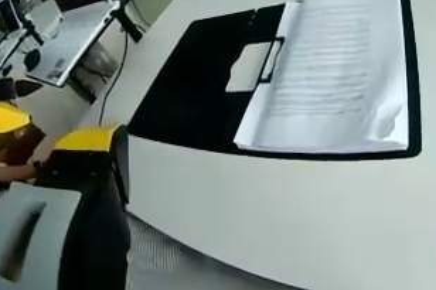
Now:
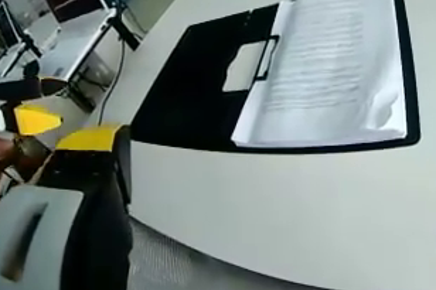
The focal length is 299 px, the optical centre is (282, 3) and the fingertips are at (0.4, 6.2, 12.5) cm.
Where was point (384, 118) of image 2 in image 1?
[387, 130]
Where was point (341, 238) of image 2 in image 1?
[341, 244]
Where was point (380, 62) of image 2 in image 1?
[385, 72]
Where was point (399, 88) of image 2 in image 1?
[403, 99]
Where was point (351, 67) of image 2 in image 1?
[356, 75]
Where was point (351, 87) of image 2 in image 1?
[356, 95]
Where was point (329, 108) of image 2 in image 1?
[333, 115]
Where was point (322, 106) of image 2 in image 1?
[325, 114]
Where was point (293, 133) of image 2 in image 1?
[296, 139]
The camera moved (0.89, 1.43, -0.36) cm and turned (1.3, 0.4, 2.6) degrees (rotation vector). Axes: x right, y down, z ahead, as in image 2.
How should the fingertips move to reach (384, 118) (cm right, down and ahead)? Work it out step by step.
In image 1: (387, 130)
Lens distortion: too large to triangulate
Depth ≈ 28.6 cm
Right of the camera ≈ 10.7 cm
Down from the camera ≈ 12.2 cm
From the fingertips = (right, down, depth) − fingertips = (10.7, 12.2, 28.6) − (0.4, 6.2, 12.5) = (10.3, 6.0, 16.1) cm
Is that point where the fingertips would close? no
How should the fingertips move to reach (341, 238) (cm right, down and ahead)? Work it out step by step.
In image 1: (341, 244)
Lens distortion: too large to triangulate
Depth ≈ 20.9 cm
Right of the camera ≈ 5.5 cm
Down from the camera ≈ 21.8 cm
From the fingertips = (right, down, depth) − fingertips = (5.5, 21.8, 20.9) − (0.4, 6.2, 12.5) = (5.1, 15.6, 8.4) cm
Is that point where the fingertips would close? no
